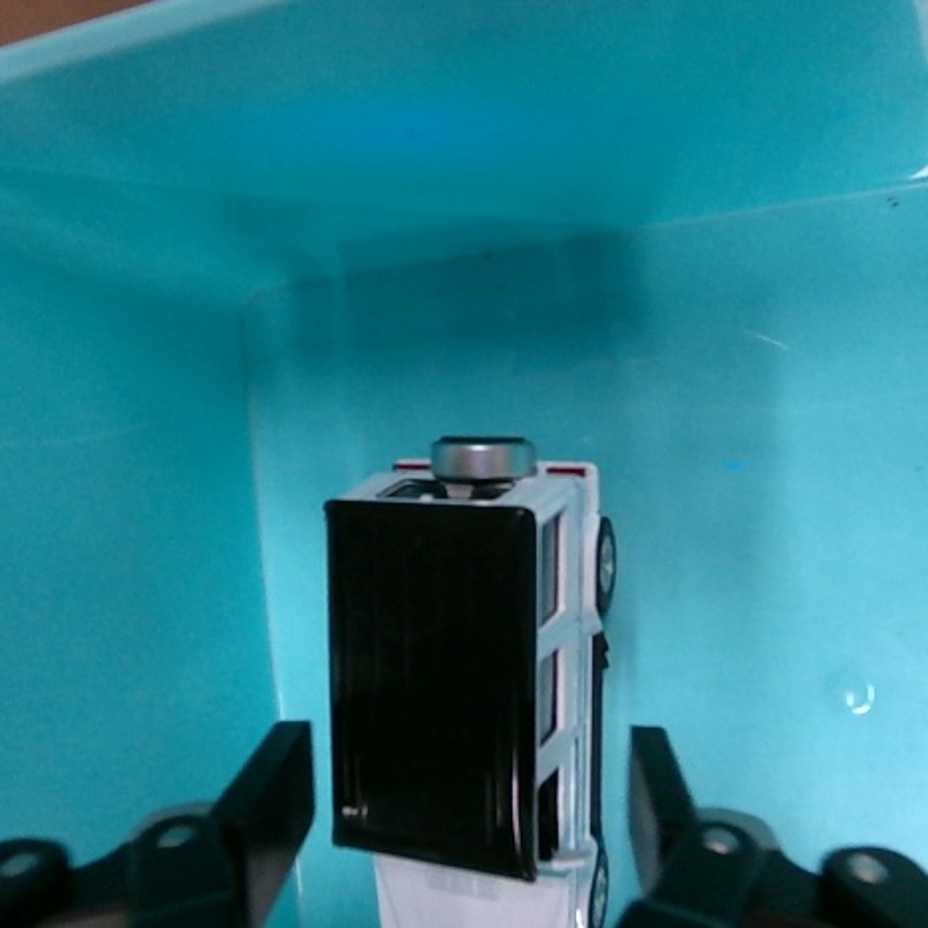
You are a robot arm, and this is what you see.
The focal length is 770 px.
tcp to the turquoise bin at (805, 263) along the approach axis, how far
About 1.8 centimeters along the axis.
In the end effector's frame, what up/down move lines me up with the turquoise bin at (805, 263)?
Shift 10.6 centimeters up.
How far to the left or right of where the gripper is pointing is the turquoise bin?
7.3 centimeters right or so.
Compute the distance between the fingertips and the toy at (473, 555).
That's about 5.8 centimeters.
